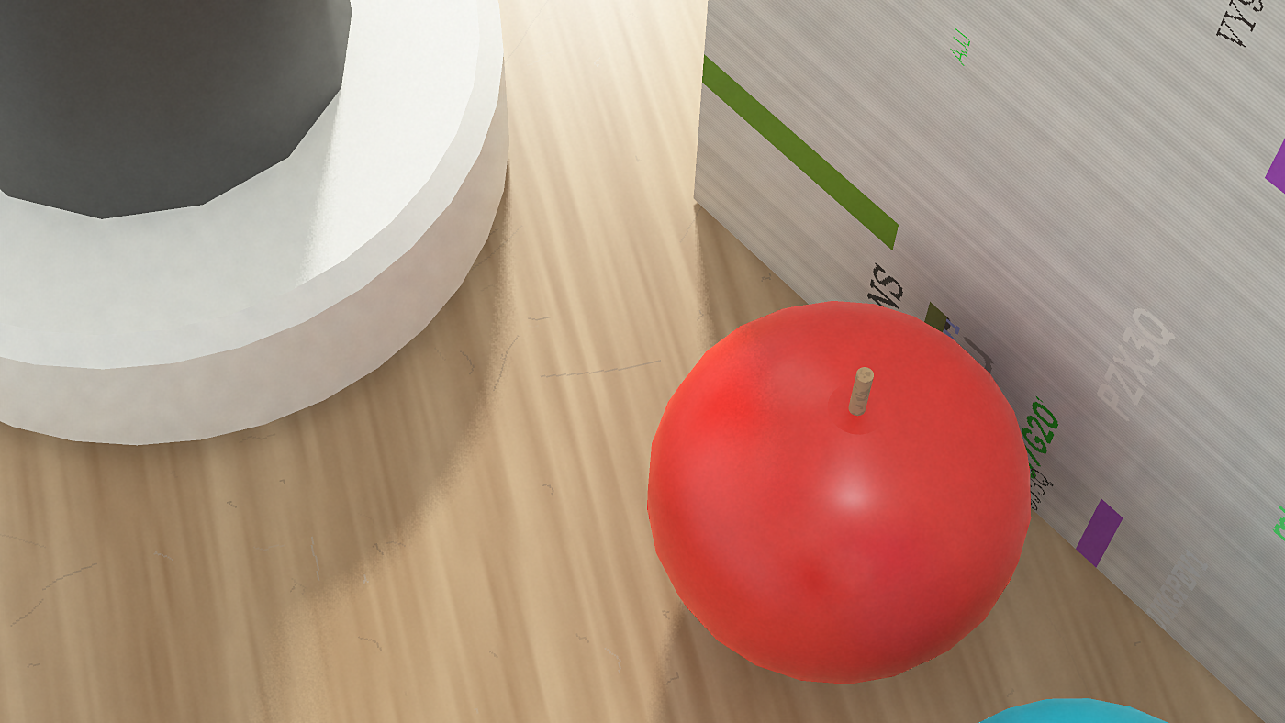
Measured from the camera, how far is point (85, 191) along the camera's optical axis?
324 millimetres

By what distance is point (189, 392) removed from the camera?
0.331 m

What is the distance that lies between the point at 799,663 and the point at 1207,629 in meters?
0.071

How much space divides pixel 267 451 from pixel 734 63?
0.105m

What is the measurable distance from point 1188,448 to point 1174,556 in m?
0.029

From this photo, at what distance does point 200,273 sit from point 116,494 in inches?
1.80

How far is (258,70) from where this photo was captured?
1.033 feet

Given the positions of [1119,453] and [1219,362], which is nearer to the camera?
[1219,362]

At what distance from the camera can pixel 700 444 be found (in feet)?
0.978

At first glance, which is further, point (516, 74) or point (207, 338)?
point (516, 74)

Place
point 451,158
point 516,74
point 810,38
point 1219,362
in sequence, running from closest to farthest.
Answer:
point 1219,362
point 810,38
point 451,158
point 516,74

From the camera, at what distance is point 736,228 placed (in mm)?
369

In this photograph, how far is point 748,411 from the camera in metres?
0.295

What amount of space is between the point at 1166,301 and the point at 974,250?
39mm

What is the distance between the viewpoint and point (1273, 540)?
0.958ft

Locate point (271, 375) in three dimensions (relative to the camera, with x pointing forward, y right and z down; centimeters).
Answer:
(33.5, -6.2, 0.2)

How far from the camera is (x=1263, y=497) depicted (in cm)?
28.7

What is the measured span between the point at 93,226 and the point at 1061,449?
0.536ft

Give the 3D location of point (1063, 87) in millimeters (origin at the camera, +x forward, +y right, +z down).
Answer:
(265, 56, -36)

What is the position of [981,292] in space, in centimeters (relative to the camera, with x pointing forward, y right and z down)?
(31.4, 5.3, -1.1)

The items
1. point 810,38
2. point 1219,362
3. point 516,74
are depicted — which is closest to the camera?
point 1219,362

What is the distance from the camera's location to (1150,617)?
13.25 inches

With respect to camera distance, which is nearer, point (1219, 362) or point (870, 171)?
point (1219, 362)
